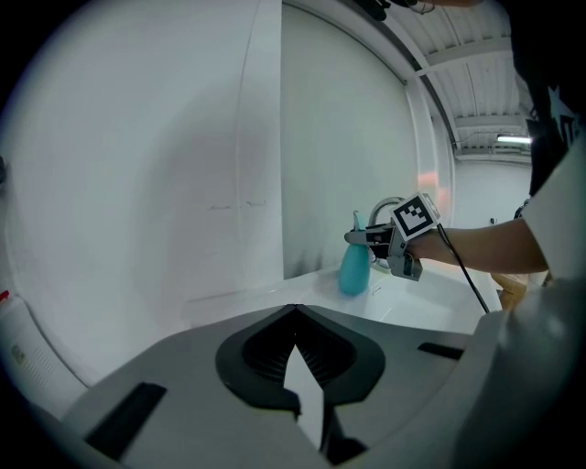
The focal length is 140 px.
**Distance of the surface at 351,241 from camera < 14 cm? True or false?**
False.

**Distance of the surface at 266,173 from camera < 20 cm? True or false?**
False.

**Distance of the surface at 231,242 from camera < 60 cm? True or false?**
True.

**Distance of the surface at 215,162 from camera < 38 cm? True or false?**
True.

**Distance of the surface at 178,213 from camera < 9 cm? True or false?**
False.

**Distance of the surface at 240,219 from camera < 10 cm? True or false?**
False.

